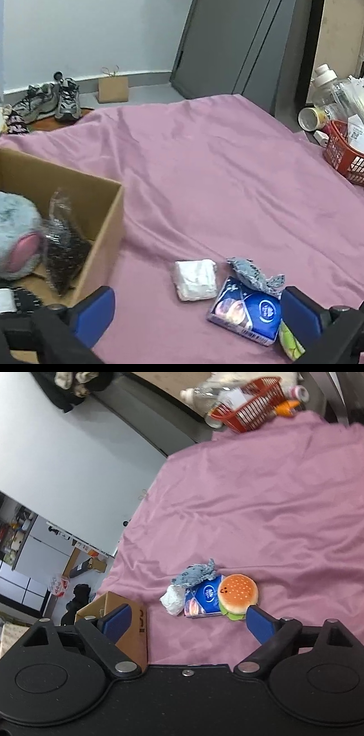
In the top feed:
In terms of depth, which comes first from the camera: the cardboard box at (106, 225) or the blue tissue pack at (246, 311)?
The cardboard box
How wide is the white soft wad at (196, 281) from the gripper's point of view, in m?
0.044 m
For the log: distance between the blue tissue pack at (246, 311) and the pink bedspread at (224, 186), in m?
0.209 m
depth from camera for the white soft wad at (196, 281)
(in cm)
32.3 cm
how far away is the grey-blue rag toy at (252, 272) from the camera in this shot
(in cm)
32.0 cm
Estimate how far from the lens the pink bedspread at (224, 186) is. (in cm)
46.7 cm
